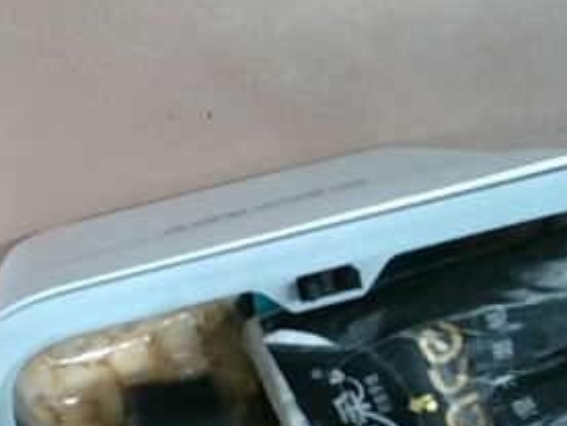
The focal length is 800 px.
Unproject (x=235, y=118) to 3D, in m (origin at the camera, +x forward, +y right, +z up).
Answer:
(0.259, -0.016, 0.029)

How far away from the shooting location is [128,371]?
0.558ft

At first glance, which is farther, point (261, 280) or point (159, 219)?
point (159, 219)

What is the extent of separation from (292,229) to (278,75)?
123mm

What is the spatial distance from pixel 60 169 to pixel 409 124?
0.374ft

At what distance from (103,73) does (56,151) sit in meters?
0.028

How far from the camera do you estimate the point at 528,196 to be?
0.155 metres

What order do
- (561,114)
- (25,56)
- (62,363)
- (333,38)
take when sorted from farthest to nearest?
(561,114)
(333,38)
(25,56)
(62,363)

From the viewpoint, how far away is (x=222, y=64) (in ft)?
0.841

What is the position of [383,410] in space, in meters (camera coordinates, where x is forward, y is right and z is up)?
(0.158, 0.019, -0.039)

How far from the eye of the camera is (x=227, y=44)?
0.256m

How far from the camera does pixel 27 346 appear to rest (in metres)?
0.134

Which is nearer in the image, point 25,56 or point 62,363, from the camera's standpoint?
point 62,363

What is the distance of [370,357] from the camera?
15.9 centimetres

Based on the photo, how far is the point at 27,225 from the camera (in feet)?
0.803

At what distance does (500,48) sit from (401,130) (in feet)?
0.134

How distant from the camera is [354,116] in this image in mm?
270

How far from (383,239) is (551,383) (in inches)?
1.84

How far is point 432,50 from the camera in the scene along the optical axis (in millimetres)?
275

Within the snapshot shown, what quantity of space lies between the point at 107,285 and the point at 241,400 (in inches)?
2.13

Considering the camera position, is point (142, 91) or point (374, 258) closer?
point (374, 258)

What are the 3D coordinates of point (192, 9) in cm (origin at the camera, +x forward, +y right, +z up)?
(25.2, -2.9, 6.1)

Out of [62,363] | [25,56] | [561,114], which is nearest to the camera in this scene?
[62,363]
